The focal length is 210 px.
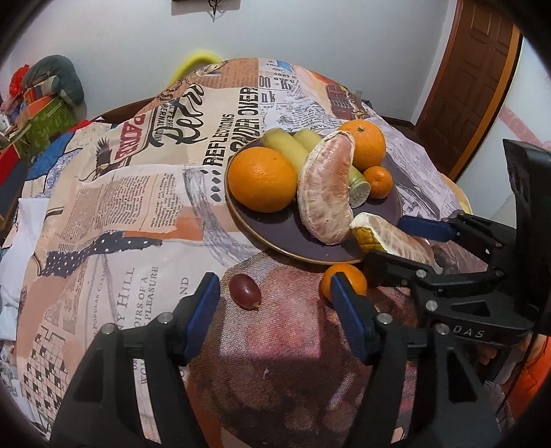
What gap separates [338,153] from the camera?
17.0 cm

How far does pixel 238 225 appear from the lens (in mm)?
187

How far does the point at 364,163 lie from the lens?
0.711 feet

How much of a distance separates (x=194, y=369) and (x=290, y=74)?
65.9 cm

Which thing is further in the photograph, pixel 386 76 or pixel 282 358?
pixel 386 76

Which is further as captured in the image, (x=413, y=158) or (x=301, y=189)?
(x=413, y=158)

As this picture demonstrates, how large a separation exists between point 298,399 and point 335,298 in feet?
0.24

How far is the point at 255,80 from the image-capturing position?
1.462ft

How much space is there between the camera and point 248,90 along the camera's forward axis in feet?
1.40

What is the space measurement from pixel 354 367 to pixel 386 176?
0.19 m

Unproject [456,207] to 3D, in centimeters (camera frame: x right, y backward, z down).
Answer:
(31.5, -26.8, -2.6)

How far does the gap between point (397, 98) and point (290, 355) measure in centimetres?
232.3

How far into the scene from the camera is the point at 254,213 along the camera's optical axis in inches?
7.38

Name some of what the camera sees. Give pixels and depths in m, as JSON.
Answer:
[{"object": "small orange", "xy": [357, 280], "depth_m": 0.137}, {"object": "grape", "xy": [245, 291], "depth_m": 0.136}]

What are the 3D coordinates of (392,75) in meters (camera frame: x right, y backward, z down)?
(1.058, -1.365, -1.333)

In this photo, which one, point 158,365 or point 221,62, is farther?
point 221,62

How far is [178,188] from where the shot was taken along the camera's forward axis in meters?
0.20

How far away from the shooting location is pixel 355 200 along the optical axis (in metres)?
0.21
